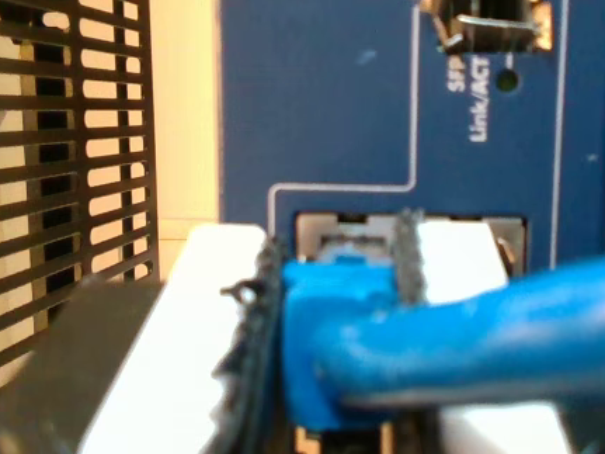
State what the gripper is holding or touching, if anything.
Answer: The gripper is holding the plug end of a blue cable.
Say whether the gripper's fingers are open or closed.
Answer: The fingers are closed around an object.
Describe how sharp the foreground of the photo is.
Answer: The foreground is noticeably blurry and out of focus.
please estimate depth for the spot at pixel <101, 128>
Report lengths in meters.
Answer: 0.442
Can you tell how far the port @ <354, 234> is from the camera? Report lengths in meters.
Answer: 0.097
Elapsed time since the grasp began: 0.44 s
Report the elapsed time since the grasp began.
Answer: 0.44 s
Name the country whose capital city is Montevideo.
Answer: Montevideo is the capital of Uruguay.
